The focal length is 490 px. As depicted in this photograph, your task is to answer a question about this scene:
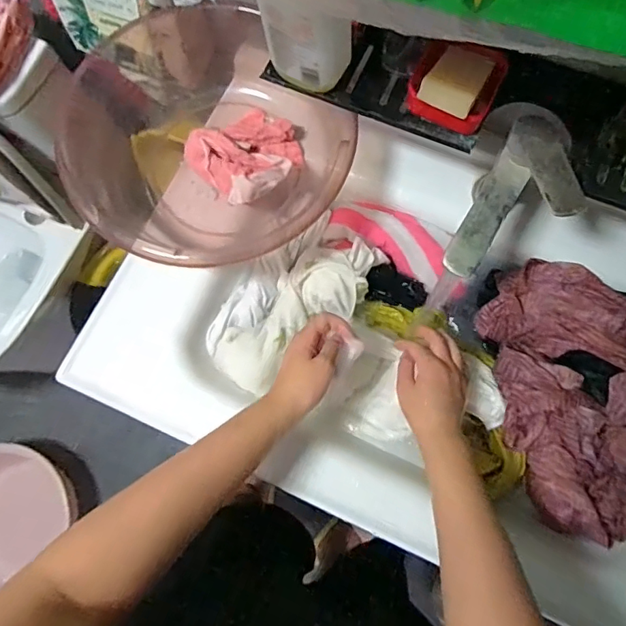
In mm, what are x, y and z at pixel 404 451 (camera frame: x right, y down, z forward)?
(116, 166, 636)

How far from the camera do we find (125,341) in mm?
652

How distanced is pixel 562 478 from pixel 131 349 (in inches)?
21.24

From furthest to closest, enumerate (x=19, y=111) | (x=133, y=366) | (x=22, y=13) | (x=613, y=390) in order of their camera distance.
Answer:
(x=19, y=111), (x=22, y=13), (x=133, y=366), (x=613, y=390)

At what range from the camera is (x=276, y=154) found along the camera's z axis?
2.105 ft

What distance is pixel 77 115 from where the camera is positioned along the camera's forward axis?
3.023 ft

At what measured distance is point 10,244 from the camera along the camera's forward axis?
126.2 cm

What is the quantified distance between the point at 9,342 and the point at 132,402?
1.851 ft

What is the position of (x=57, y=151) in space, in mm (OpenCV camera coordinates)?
(-492, -318, 937)

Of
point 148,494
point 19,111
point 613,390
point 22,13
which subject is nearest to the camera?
point 148,494

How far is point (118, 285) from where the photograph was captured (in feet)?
2.094

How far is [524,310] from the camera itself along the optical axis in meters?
0.617

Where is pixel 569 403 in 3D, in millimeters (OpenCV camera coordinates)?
(291, 98, 559)

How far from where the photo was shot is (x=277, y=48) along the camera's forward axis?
18.28 inches

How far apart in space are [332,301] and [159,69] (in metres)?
0.404

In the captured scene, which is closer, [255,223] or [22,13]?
[255,223]

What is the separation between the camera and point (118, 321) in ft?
2.114

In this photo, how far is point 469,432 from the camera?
614 millimetres

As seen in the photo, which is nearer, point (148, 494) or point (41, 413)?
point (148, 494)

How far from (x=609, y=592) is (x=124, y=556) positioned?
54.1 cm

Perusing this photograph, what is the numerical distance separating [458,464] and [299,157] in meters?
0.426

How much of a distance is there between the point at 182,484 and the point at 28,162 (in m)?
0.754
